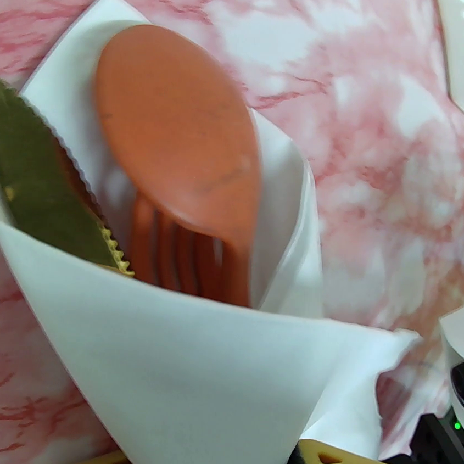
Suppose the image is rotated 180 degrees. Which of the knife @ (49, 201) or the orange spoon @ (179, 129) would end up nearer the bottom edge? the orange spoon
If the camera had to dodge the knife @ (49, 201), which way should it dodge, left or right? right
